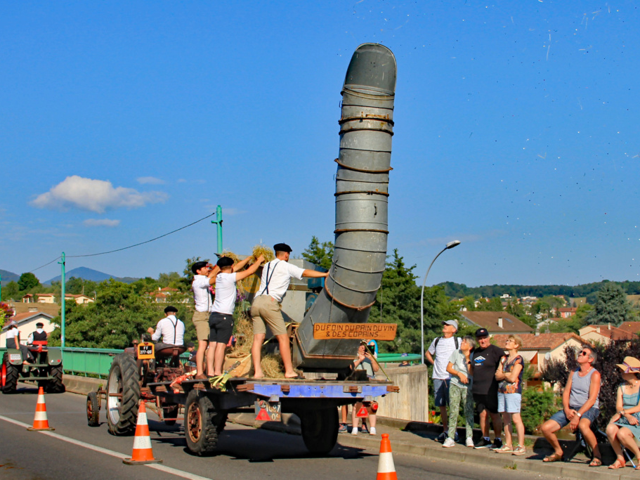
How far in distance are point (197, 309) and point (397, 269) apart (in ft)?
174

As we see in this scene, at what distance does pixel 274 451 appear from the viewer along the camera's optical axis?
10481 mm

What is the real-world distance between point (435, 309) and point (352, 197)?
183 ft

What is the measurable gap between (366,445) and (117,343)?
55874mm

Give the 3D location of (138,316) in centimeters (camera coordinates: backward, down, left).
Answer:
(-6555, 705, 1675)

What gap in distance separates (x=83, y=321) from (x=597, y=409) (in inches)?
2381

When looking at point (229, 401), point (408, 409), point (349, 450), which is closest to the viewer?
point (229, 401)

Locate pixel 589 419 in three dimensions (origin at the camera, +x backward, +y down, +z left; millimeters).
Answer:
(-8740, 2179, -3269)

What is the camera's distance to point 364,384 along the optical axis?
881 centimetres

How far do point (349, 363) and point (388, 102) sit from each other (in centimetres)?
352

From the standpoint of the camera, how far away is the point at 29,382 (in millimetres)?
22367

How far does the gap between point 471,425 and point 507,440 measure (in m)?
0.84

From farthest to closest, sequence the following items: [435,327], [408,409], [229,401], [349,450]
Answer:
[435,327], [408,409], [349,450], [229,401]

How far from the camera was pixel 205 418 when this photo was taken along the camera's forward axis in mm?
9214

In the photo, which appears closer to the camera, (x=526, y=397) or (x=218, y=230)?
(x=218, y=230)

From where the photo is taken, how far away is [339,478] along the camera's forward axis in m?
8.03

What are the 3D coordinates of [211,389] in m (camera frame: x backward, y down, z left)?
(-9.25, 1.94, 1.40)

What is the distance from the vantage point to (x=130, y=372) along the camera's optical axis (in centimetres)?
1153

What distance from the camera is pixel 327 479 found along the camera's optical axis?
7.97m

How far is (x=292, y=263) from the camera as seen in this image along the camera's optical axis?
404 inches

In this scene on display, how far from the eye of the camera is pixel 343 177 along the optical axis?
930 cm

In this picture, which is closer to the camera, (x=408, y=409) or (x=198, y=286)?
(x=198, y=286)

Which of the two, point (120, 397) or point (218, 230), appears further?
point (218, 230)
